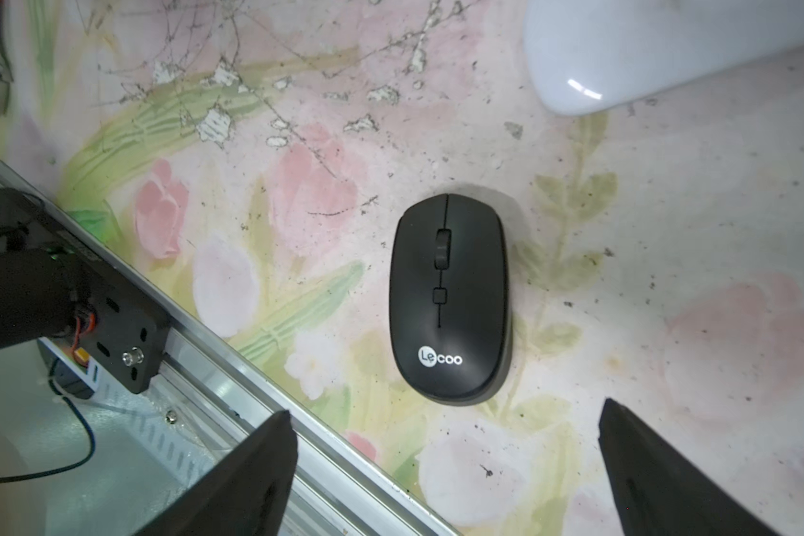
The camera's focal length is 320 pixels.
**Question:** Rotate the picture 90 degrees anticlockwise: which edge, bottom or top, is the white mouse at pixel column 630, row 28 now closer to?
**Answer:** top

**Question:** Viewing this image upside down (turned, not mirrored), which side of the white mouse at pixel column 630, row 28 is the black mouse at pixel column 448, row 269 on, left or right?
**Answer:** right

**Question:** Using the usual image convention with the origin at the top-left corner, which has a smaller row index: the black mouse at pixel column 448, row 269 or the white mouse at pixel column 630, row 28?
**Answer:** the white mouse

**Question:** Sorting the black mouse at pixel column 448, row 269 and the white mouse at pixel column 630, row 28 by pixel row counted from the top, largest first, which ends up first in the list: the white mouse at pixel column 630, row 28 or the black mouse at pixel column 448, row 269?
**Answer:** the black mouse

